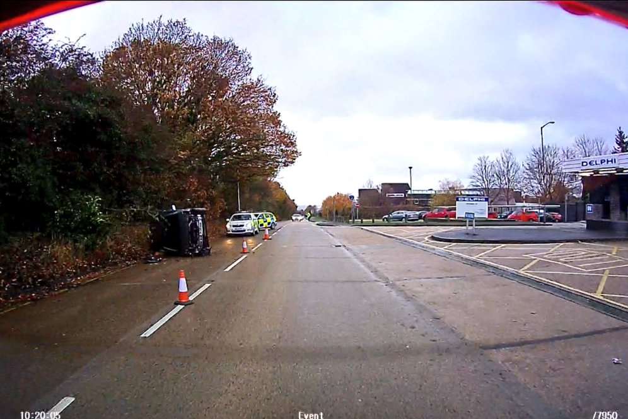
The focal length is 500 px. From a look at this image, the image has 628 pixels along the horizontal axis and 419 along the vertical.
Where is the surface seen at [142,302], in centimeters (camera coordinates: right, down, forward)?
(-314, 171, 910)

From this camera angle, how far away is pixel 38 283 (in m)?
11.0

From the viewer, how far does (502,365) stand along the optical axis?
5.30 metres

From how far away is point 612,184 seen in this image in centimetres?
2844

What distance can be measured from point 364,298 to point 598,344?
162 inches

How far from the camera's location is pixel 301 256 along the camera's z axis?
1812 centimetres

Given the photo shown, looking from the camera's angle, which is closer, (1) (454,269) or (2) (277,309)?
(2) (277,309)

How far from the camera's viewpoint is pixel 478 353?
5742 mm

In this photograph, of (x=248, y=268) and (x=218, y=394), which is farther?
(x=248, y=268)

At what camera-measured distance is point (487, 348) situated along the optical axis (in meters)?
5.98

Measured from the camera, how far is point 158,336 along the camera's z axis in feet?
21.7

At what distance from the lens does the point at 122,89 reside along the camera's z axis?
18.1m

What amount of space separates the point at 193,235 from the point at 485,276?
35.2 feet

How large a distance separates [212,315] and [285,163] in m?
25.3

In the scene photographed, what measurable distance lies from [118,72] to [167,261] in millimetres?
13245

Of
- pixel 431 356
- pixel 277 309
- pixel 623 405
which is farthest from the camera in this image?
pixel 277 309

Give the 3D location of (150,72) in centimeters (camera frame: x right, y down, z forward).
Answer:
(-884, -743, 2680)

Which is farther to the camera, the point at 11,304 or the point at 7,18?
the point at 11,304

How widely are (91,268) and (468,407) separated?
1240 centimetres

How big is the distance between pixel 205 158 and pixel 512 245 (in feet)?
59.8

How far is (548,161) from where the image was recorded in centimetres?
5750

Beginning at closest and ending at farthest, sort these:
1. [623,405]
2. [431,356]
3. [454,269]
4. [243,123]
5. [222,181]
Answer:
[623,405], [431,356], [454,269], [243,123], [222,181]

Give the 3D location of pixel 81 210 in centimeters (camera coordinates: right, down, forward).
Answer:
(-663, 2, 1412)
